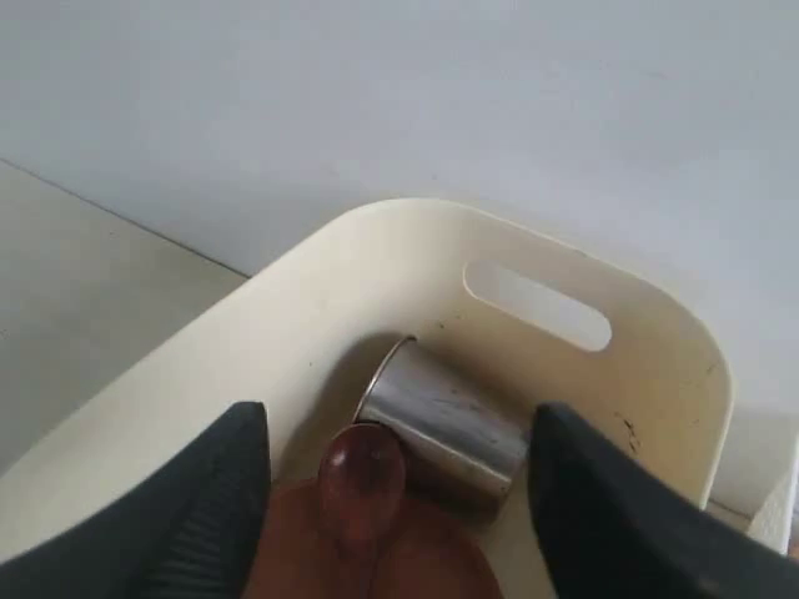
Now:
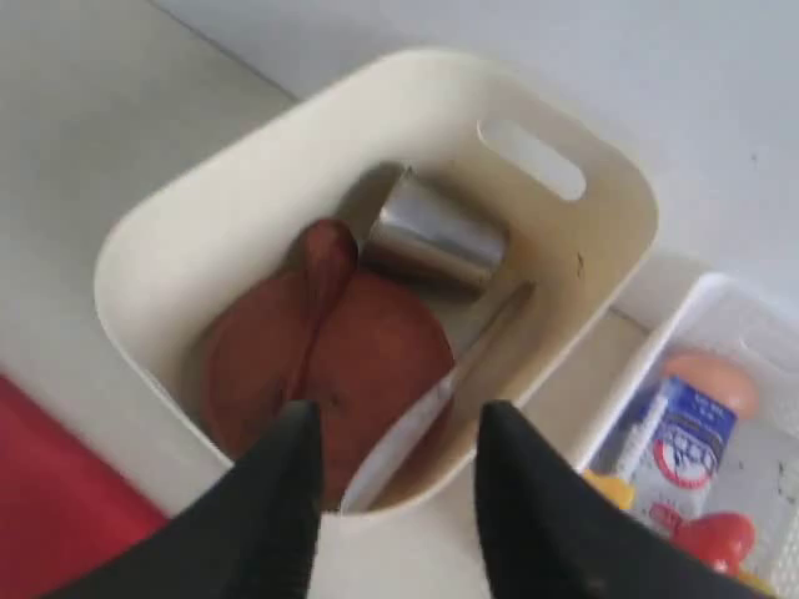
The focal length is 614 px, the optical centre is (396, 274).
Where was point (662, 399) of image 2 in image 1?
out of view
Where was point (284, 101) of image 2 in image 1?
[240, 281]
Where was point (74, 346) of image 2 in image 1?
out of view
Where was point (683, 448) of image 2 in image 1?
out of view
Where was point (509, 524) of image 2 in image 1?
on the gripper
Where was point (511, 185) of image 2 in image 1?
[517, 341]
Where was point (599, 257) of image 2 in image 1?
[655, 421]
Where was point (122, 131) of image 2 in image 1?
[51, 345]
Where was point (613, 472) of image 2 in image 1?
out of view
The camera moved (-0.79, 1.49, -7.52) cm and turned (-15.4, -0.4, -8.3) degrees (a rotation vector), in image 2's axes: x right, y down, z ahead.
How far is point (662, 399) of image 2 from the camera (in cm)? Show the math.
Same point in image 1: out of view, so can't triangulate
Estimated depth ≈ 34.4 cm
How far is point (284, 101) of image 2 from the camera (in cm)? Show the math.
Same point in image 1: (240, 281)
Lens distortion: small
With the camera's turn undone = (240, 281) rotated by (15.4, 0.4, 8.3) degrees = (252, 89)
Shift in x = 252 - 284 = -32 px
Pixels from centre = 252 - 396 = -144 px
Depth = (focal length × move right - pixels from centre × move ahead) / shift = (614 × (-0.79) - (-144) × (-7.52)) / (-32) = (-485.06 - 1082.88) / (-32) = -1567.94 / (-32) = 49.0 cm
